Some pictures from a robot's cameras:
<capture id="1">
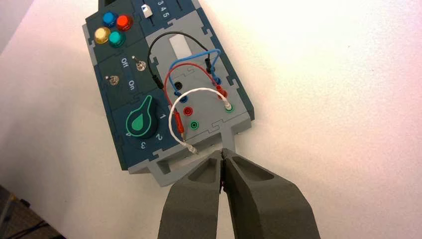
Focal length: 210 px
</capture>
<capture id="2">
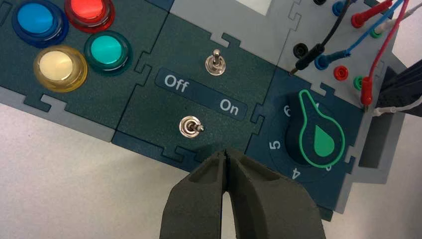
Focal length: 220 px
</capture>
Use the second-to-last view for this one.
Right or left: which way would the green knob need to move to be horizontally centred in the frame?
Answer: Right.
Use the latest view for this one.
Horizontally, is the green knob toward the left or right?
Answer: Right.
